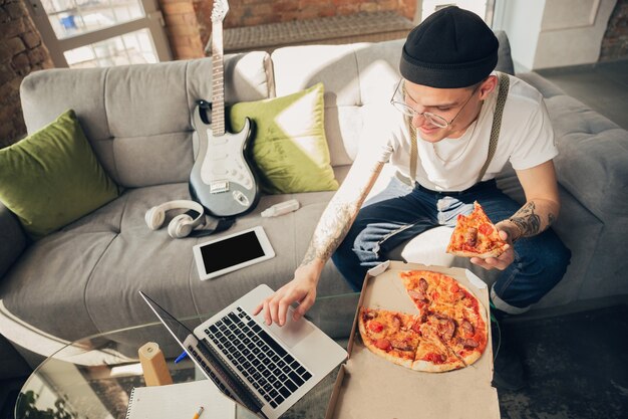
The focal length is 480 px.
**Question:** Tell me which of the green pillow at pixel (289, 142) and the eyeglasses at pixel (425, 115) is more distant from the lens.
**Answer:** The green pillow.

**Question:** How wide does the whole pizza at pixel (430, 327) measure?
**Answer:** 25.3cm.

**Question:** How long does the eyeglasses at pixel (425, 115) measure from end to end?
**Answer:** 16.2cm.

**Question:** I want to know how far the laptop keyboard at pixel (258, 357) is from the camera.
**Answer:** 98.4cm.

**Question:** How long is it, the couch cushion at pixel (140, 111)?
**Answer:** 85.0cm.

